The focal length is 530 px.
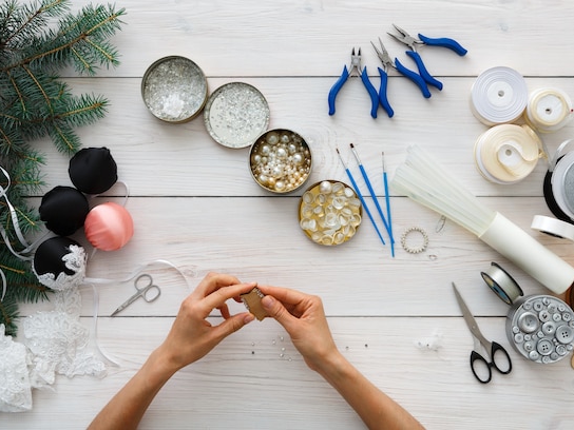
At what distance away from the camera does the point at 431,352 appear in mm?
1264

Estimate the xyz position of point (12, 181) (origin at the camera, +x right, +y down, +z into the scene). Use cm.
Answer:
(-63, -8, 122)

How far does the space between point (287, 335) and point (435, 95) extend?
0.68 meters

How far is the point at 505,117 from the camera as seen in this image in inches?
49.0

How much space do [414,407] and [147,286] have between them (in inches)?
27.5

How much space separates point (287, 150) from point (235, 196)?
0.17 metres

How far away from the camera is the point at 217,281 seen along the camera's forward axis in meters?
1.17

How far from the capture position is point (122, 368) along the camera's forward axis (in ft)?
4.15

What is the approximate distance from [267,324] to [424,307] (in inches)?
14.9

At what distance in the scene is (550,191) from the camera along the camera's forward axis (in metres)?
1.25

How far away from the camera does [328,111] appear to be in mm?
1280

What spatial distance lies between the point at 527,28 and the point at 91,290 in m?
1.23

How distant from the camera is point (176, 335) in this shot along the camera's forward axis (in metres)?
1.14

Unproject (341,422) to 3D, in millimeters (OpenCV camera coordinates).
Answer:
(129, 491, 1254)

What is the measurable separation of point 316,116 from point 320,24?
0.73 feet

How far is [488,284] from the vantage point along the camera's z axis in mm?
1251

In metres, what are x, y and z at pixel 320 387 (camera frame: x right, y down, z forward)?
(0.08, 0.41, 1.26)

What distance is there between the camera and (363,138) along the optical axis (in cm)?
128
